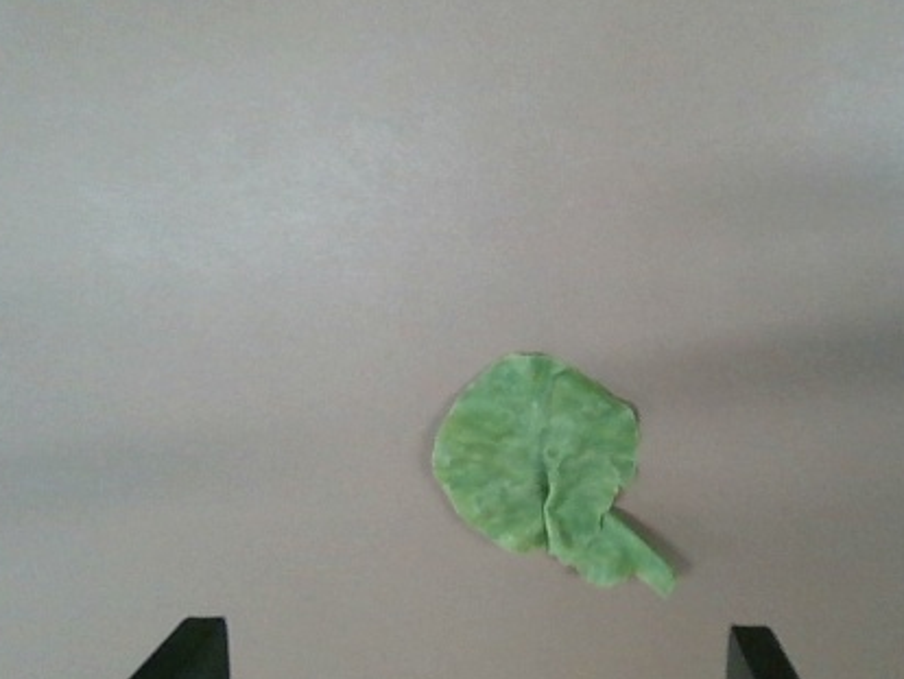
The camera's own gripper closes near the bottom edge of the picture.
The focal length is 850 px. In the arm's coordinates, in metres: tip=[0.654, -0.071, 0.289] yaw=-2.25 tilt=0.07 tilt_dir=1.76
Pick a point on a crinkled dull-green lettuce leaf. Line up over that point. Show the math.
Crinkled dull-green lettuce leaf: at (538, 442)
Spot straight below the gripper: (539, 387)
Gap right in the image ≈ -0.001 m
Gap up in the image ≈ -0.029 m
Image right, in the arm's axes = (cos(yaw), sin(yaw)) = (cos(-2.25), sin(-2.25)) = (-0.628, -0.778)
Image up, in the arm's axes = (-sin(yaw), cos(yaw)) = (0.778, -0.628)
Move = gap right × image right + gap up × image up = -0.001 × (-0.628, -0.778) + (-0.029) × (0.778, -0.628) = (-0.022, 0.019) m
Target = tip + move = (0.654, -0.071) + (-0.022, 0.019) = (0.632, -0.052) m
Distance to move = √((-0.022)² + 0.019²) = 0.029 m
Lined up before moving (within 0.02 m)? 0.029 ≥ 0.02, so no
